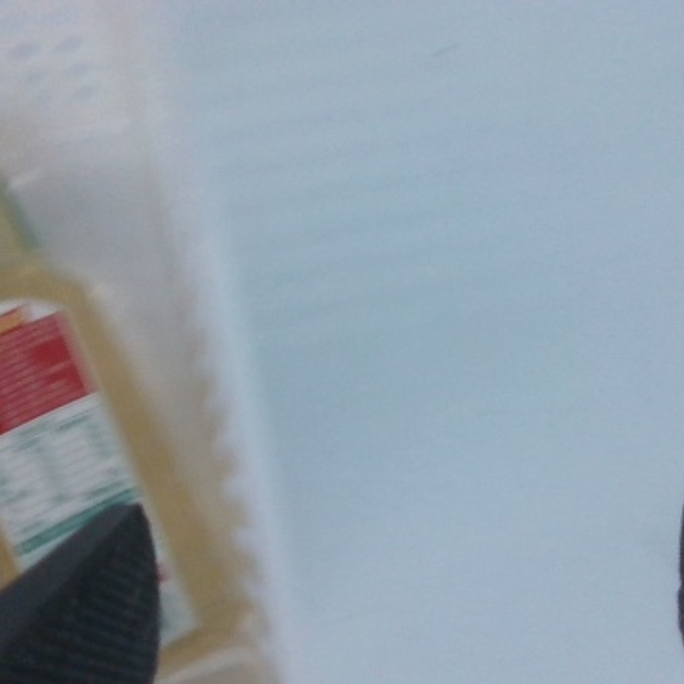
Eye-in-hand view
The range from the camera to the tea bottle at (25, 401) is 25.0 cm.
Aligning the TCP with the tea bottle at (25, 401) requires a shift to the left.
